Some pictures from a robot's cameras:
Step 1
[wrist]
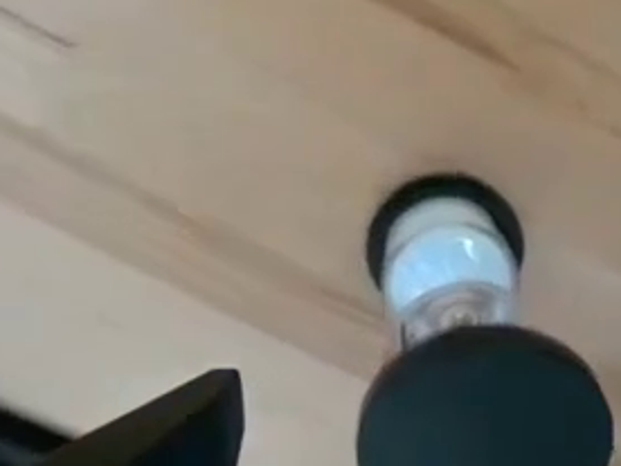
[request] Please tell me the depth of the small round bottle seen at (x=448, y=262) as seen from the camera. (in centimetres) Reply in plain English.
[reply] Looking through the camera, the small round bottle seen at (x=448, y=262) is about 19.1 centimeters away.
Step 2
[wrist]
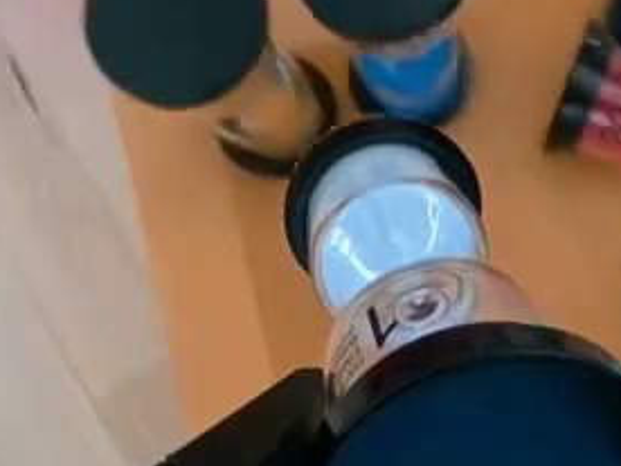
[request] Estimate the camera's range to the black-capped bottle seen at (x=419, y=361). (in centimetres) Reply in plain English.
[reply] As far as I can tell, the black-capped bottle seen at (x=419, y=361) is 8.2 centimeters from the camera.
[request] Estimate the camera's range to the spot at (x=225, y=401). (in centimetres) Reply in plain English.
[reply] The range from the camera to the spot at (x=225, y=401) is 27.8 centimeters.
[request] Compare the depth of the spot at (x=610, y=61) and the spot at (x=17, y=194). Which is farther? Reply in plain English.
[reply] From the camera's viewpoint, the farther of the spot at (x=610, y=61) and the spot at (x=17, y=194) is the spot at (x=17, y=194).
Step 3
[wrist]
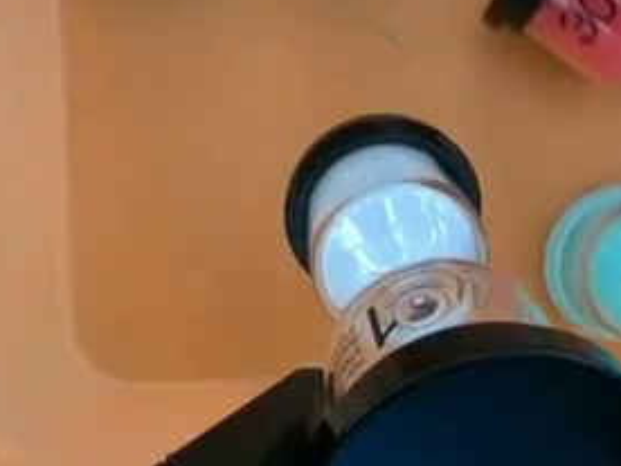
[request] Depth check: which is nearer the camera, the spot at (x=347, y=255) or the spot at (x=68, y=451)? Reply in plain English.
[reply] Between the spot at (x=347, y=255) and the spot at (x=68, y=451), the lens is nearest to the spot at (x=347, y=255).
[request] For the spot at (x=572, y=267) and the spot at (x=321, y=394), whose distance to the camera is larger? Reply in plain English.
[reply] In this photo, of the spot at (x=572, y=267) and the spot at (x=321, y=394), the more distant one is the spot at (x=572, y=267).
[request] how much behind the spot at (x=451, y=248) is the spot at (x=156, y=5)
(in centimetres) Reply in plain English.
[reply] Along the optical axis, the spot at (x=156, y=5) lies beyond the spot at (x=451, y=248) by 9.6 centimeters.
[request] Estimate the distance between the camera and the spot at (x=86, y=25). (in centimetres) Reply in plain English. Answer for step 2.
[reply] The camera is separated from the spot at (x=86, y=25) by 19.4 centimeters.
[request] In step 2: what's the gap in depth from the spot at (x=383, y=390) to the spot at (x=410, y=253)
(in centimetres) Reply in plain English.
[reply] The spot at (x=410, y=253) is more remote from the camera than the spot at (x=383, y=390) by 3.9 centimeters.
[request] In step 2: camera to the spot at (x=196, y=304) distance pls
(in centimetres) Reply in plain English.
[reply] Looking through the camera, the spot at (x=196, y=304) is about 28.5 centimeters away.
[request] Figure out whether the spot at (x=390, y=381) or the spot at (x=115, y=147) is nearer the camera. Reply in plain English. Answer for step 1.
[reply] When the spot at (x=115, y=147) and the spot at (x=390, y=381) are compared by distance to the camera, the closer is the spot at (x=390, y=381).
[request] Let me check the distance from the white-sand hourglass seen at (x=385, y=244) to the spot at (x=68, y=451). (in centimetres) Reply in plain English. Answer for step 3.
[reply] The Euclidean distance from the white-sand hourglass seen at (x=385, y=244) to the spot at (x=68, y=451) measures 14.5 centimeters.
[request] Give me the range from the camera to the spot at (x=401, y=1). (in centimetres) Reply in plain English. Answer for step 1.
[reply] Measured from the camera, the spot at (x=401, y=1) is 19.5 centimeters away.
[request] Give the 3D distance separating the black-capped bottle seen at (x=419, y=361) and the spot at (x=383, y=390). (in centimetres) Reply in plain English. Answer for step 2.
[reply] A string stretched from the black-capped bottle seen at (x=419, y=361) to the spot at (x=383, y=390) would measure 0.5 centimeters.
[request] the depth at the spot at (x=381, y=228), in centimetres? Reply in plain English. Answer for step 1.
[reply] The distance between the lens and the spot at (x=381, y=228) is 21.5 centimeters.
